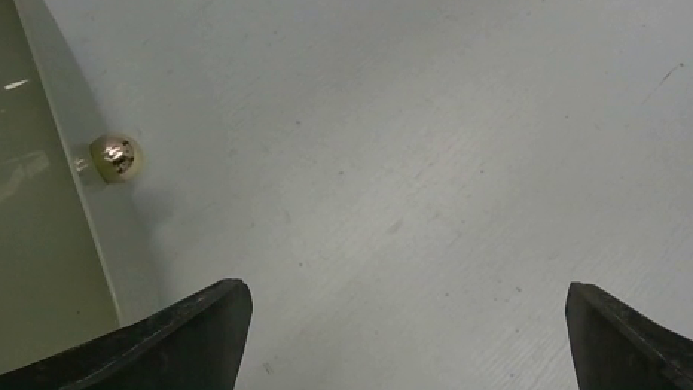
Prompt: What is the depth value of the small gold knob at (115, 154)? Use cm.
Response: 27.2

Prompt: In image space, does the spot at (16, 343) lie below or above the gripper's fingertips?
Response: Below

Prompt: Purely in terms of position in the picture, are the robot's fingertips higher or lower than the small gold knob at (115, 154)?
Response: Lower

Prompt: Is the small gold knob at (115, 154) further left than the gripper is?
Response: Yes

